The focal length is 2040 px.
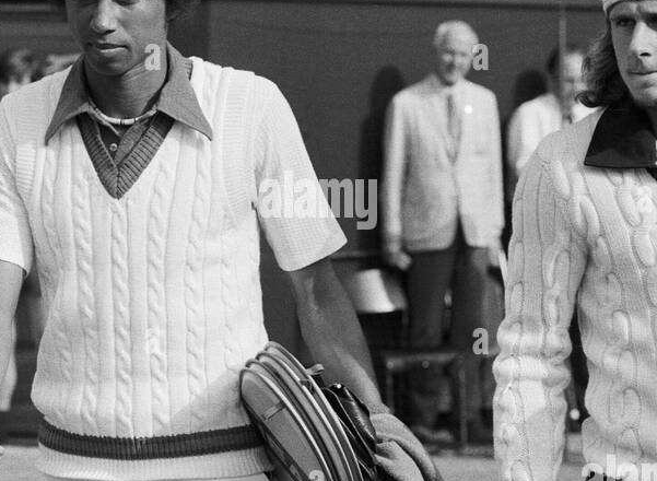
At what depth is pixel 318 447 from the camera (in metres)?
3.48

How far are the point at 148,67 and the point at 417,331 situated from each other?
22.2 ft

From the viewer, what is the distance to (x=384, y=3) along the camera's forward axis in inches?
418

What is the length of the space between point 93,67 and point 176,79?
0.50 ft

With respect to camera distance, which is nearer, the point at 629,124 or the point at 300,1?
the point at 629,124

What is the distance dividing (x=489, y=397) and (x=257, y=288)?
672cm

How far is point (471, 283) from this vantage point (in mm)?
10284

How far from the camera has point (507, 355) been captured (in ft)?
11.7

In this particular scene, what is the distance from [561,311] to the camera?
352 cm

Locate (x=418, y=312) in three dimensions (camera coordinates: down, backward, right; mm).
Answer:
(363, -10344, 455)

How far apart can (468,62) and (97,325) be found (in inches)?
271

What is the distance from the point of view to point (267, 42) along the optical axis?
10.4 m

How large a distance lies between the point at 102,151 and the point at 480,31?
283 inches

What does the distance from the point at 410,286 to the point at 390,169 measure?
611 mm

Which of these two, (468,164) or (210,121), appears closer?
(210,121)

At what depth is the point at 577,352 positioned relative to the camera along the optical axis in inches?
168

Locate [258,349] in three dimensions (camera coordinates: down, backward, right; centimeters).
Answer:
(20, -369, -13)

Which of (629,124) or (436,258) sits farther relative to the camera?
(436,258)

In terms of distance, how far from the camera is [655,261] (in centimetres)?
337

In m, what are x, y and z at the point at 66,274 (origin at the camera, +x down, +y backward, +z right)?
(0.06, -3.62, -0.47)

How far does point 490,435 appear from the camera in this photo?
34.3ft
